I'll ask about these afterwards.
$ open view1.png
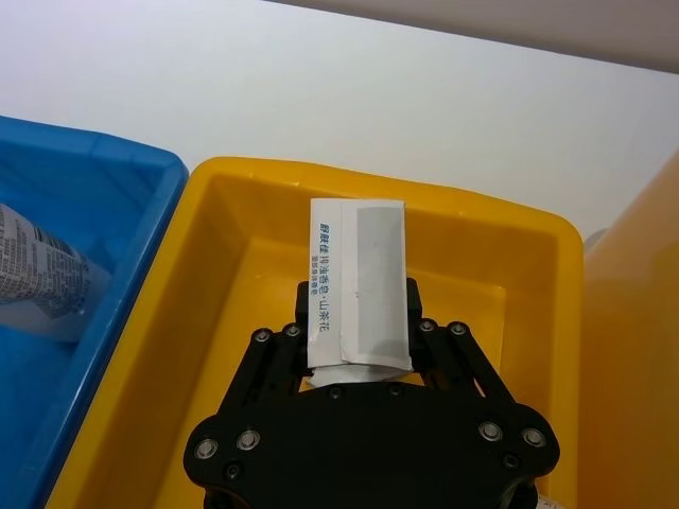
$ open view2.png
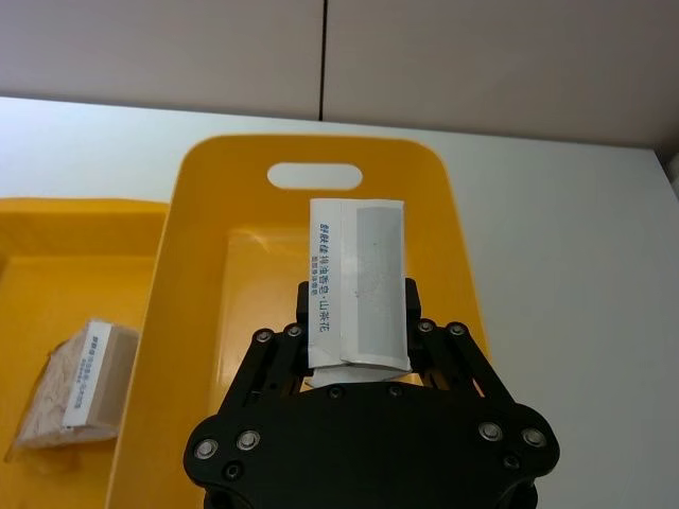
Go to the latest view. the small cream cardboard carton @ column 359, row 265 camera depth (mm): 152
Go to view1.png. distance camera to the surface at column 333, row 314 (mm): 148
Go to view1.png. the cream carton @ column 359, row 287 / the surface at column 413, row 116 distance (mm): 209
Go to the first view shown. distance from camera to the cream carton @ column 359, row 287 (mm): 149
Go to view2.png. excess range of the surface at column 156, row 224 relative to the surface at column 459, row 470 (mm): 239
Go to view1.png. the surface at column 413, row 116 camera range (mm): 315
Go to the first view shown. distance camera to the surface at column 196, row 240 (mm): 197
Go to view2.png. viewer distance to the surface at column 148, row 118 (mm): 513
